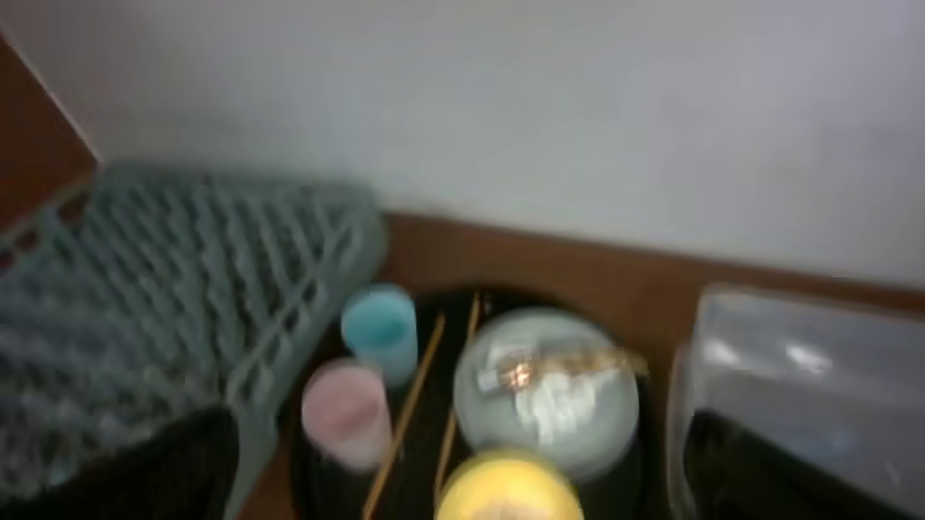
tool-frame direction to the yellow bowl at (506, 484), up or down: down
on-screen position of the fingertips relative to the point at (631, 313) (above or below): below
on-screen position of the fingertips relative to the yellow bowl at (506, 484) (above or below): above
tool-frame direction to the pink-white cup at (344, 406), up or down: down
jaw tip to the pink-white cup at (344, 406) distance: 377 mm
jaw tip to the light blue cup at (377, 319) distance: 426 mm
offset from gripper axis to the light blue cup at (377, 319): left 90 mm and down 201 mm
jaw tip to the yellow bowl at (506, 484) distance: 364 mm
